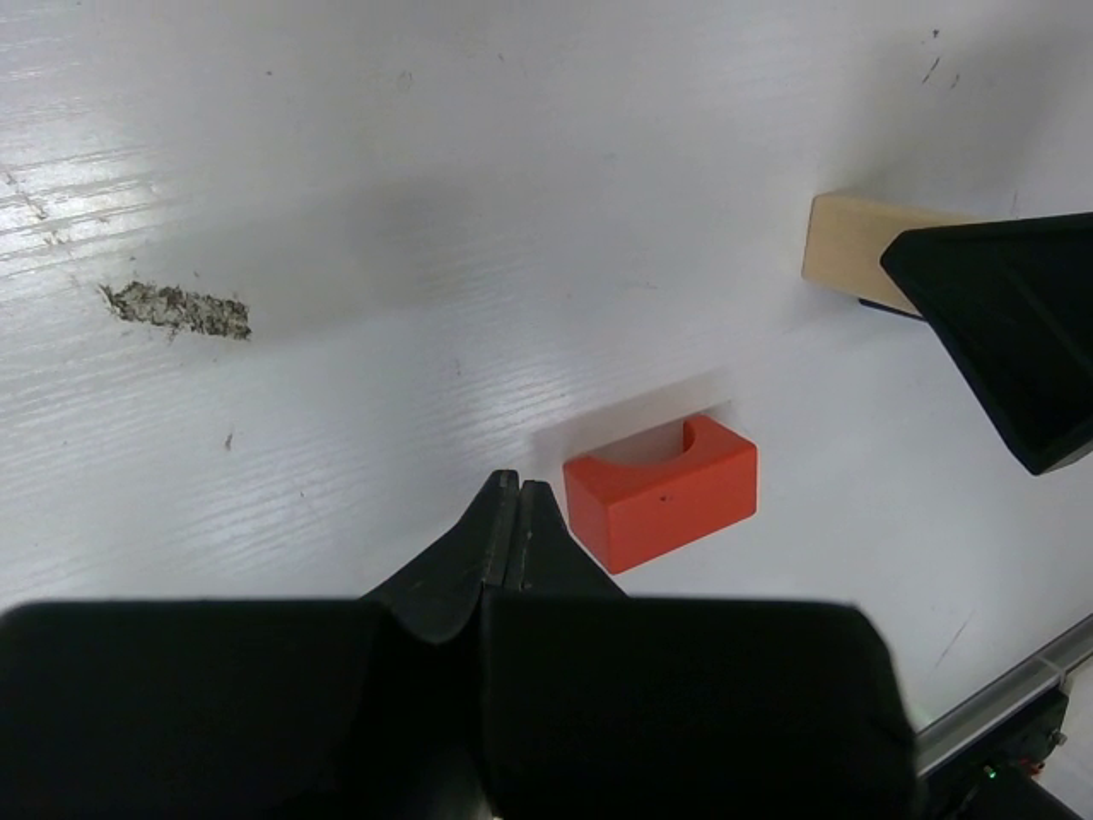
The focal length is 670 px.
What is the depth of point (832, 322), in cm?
26.2
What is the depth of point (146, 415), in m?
0.167
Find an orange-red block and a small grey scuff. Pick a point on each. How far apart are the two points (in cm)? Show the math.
Orange-red block: pixel (632, 513), depth ≈ 21.1 cm
Small grey scuff: pixel (176, 308), depth ≈ 16.1 cm
Offset in the image plane ≈ 12.9 cm
Depth offset = 21.1 − 16.1 = 5.0 cm
Distance = √(offset in the image plane² + depth offset²) = √(12.9² + 5.0²) = 13.8 cm
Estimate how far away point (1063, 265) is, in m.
0.164
